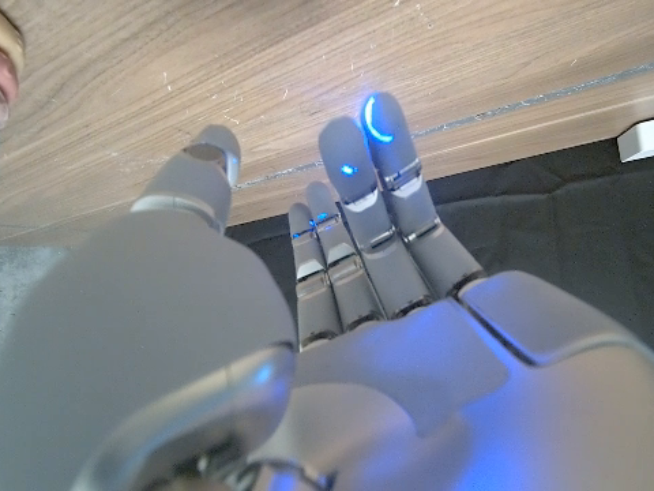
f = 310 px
The spot at (x=59, y=49) is at a depth of 9in.
The spot at (x=263, y=56) appears at a camera distance of 10in.
The spot at (x=650, y=36) sits 10in from the camera.
In this image, the depth of the spot at (x=36, y=71) is roughly 10in.
The camera depth at the spot at (x=74, y=48) is 9in.
